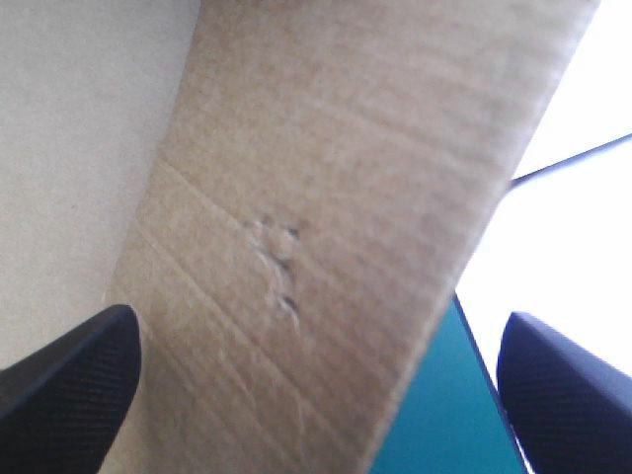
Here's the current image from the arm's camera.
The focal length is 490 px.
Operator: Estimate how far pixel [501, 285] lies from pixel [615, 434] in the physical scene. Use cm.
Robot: Approx. 14.3cm.
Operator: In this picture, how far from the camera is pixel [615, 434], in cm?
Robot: Approx. 7.8cm.
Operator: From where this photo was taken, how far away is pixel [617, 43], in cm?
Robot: Approx. 21.2cm.
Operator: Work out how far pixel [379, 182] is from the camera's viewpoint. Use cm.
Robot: Approx. 8.7cm.
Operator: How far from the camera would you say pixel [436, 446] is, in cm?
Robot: Approx. 21.0cm.
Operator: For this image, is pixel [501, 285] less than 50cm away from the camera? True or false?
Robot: True.
